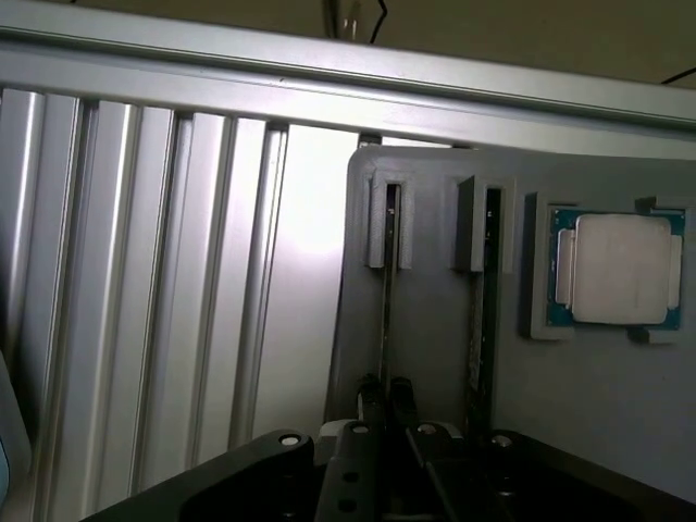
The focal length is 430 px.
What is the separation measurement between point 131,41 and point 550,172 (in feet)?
0.59

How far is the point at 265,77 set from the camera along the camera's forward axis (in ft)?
0.59

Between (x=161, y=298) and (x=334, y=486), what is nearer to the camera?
(x=334, y=486)

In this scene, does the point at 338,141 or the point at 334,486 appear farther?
the point at 338,141

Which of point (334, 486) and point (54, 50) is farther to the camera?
point (54, 50)

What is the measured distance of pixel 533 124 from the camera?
0.600 feet

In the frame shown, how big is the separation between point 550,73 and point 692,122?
66mm

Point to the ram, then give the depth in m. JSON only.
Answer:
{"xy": [387, 295], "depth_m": 0.174}

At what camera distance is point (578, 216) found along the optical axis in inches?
6.62

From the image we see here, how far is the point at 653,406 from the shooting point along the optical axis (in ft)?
0.59

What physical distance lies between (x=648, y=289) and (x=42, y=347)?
247mm

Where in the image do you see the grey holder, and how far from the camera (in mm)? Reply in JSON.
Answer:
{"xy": [587, 413], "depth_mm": 180}

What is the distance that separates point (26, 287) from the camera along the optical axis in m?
0.18

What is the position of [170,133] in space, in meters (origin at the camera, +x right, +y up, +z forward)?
(-0.074, 0.056, 0.178)

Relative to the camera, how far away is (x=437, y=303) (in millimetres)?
177

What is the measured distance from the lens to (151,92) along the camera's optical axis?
176 millimetres

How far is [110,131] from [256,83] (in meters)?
0.06

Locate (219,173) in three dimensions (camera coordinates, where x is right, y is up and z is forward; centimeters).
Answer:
(-5.4, 3.9, 17.9)

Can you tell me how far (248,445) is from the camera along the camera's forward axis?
0.10 metres
